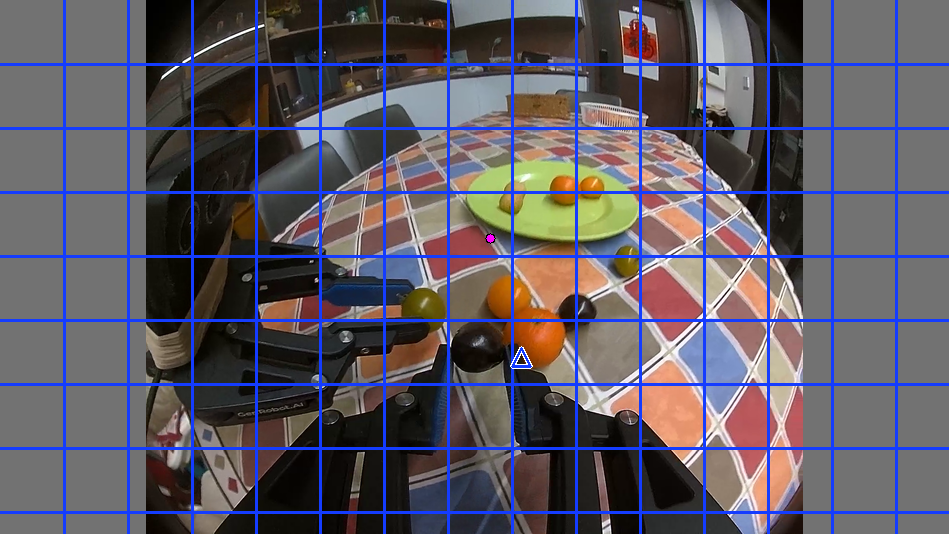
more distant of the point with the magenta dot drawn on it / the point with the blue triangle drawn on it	The point with the magenta dot drawn on it
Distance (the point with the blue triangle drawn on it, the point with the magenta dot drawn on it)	18.0 cm
